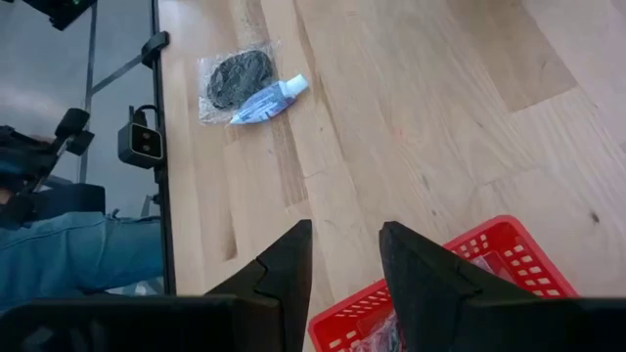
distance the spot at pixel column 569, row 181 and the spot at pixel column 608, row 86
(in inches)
2.9
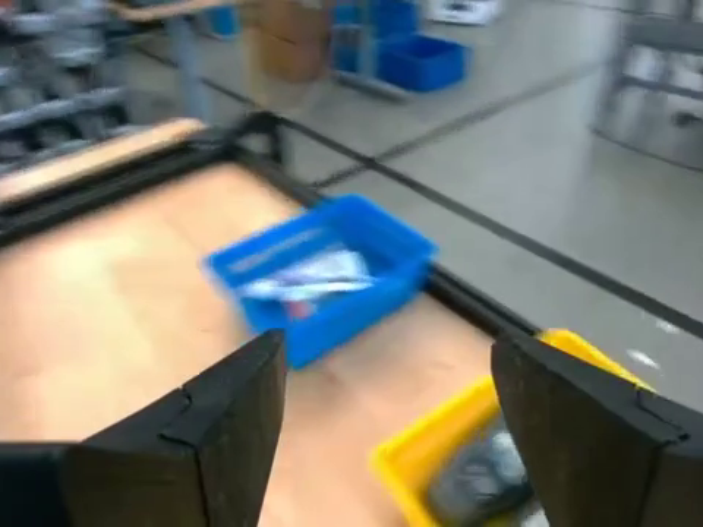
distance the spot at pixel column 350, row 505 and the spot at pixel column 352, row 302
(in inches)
5.2
